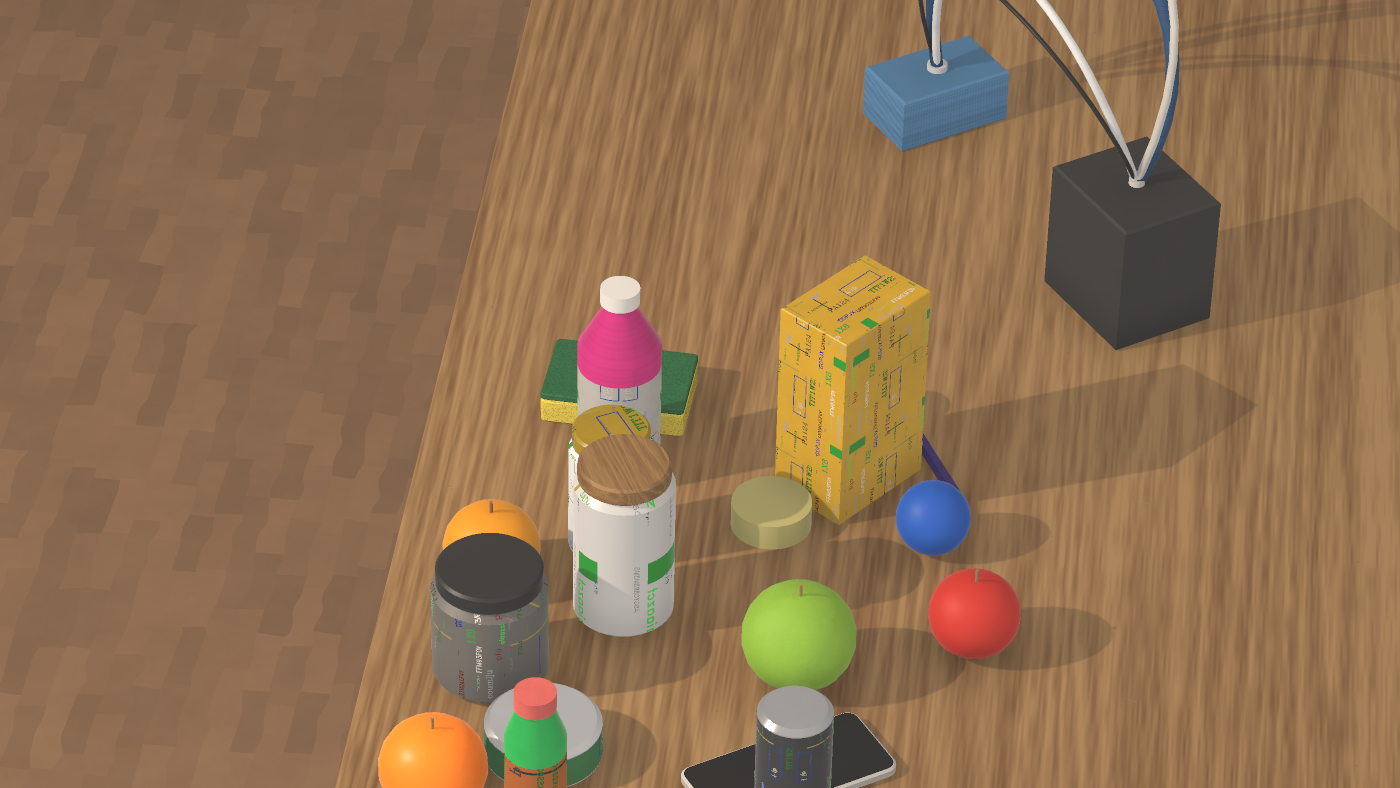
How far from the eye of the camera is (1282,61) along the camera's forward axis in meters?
4.286

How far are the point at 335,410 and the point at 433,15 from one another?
74.3cm

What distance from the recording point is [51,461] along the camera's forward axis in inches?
199.91

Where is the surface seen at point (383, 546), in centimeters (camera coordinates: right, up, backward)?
(-31.7, -15.3, -498.0)

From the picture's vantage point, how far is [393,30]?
18.737 feet

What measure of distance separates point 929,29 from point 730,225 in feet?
0.796

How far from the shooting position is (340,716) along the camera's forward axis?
15.673 ft

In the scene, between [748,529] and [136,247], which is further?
[136,247]

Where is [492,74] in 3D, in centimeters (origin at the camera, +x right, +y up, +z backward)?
(-23.5, 36.2, -564.4)

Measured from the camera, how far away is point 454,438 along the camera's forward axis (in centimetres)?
385.4

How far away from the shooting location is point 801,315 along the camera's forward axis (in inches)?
145.69

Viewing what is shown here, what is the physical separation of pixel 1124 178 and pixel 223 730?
123.9 centimetres

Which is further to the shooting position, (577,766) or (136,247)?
(136,247)

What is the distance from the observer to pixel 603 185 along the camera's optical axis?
412.3cm

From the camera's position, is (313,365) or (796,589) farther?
(313,365)

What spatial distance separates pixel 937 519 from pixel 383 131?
195.1 cm

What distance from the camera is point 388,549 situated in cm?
497.6
